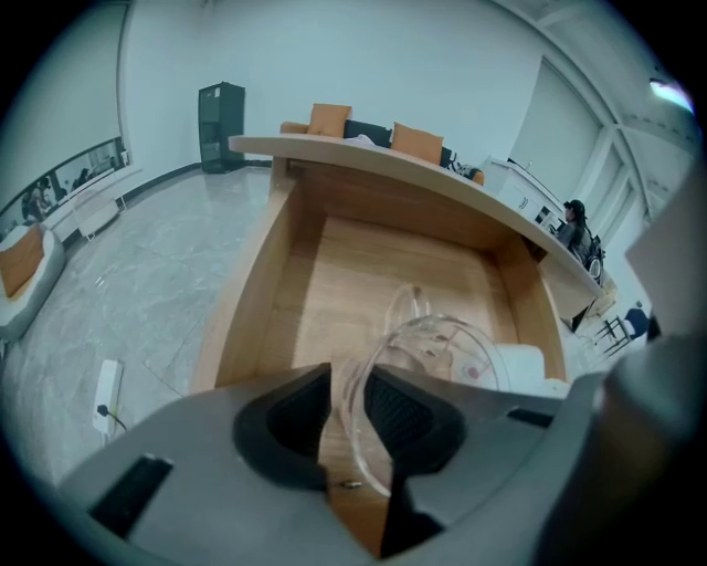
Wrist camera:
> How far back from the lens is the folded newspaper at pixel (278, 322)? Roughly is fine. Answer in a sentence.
This photo doesn't show any folded newspaper.
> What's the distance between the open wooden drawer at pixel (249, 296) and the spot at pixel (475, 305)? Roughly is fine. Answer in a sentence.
That's roughly 24 centimeters.
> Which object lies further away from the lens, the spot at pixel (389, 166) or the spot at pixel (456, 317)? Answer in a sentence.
It would be the spot at pixel (456, 317).
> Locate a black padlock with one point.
I'd need a view that shows the black padlock, and this one doesn't.
